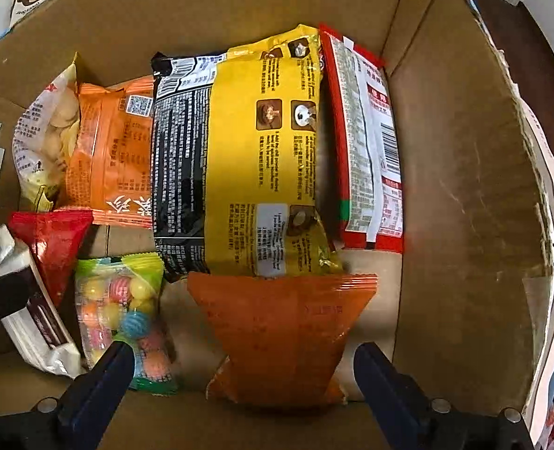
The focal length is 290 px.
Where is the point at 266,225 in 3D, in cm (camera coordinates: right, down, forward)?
(-0.5, 0.0, 13.3)

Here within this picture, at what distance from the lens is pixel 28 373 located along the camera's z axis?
12.9 cm

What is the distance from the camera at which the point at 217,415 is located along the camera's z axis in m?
0.130

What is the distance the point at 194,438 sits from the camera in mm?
106

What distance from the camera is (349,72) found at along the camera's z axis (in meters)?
0.143

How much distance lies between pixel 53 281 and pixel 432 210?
0.229 meters

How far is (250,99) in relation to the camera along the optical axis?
5.39 inches

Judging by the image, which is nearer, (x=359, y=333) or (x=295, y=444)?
(x=295, y=444)

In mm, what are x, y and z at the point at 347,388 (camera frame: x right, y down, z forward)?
(46, 97, 152)

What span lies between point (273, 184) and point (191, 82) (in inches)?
3.21

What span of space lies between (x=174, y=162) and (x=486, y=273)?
0.155m

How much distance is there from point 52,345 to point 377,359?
7.32 inches

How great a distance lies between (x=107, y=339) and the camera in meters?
0.144

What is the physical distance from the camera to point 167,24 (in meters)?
0.140

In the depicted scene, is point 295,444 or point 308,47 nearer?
point 295,444

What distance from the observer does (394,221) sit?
0.153m

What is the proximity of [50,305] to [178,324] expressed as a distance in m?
0.087

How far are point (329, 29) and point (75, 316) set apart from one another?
256 millimetres

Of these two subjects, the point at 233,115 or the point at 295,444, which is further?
the point at 233,115

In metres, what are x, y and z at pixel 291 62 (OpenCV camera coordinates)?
(0.010, -0.088, 0.139)

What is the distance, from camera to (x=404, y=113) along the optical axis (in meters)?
0.156
